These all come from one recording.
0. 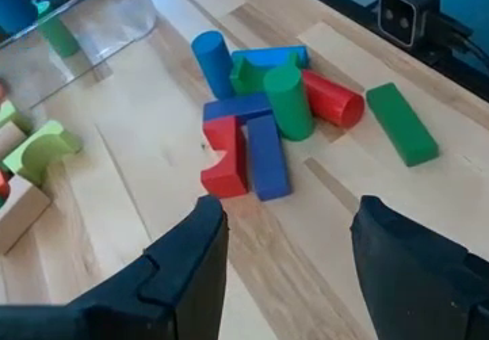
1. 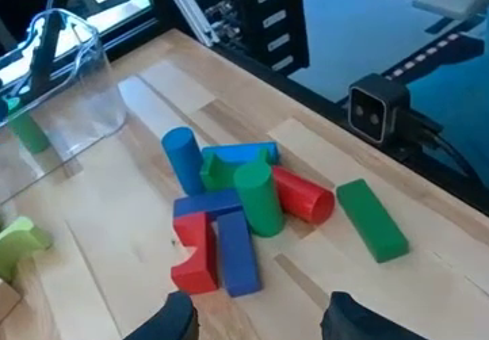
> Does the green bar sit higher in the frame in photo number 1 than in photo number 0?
no
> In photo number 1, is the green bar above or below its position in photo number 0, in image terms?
below
